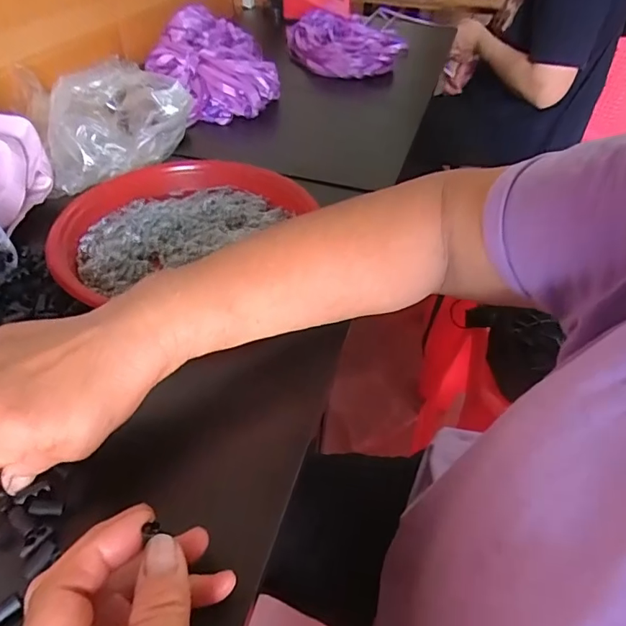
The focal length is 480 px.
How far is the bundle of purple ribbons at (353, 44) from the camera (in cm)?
90.2
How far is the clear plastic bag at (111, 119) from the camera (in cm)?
51.4
